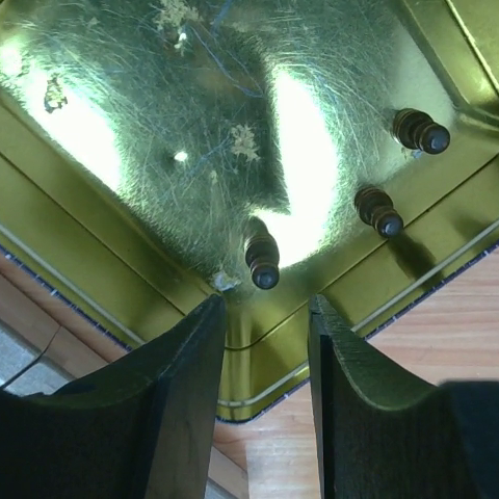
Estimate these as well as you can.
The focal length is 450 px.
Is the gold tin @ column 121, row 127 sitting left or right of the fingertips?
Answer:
Left
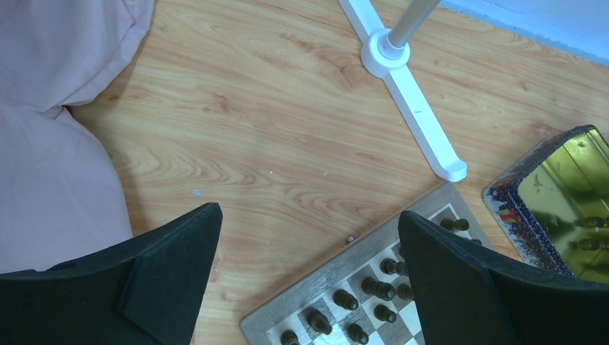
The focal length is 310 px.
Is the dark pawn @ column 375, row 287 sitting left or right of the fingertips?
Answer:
Right
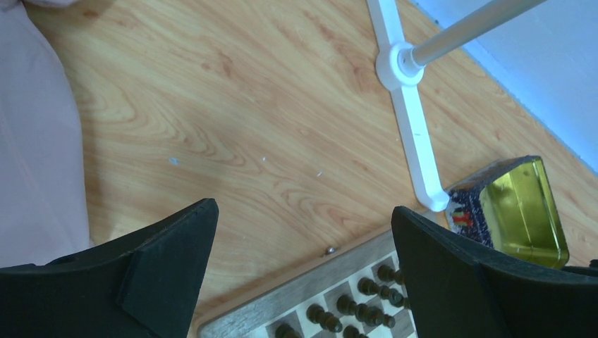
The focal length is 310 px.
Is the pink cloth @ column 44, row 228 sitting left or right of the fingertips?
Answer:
Left
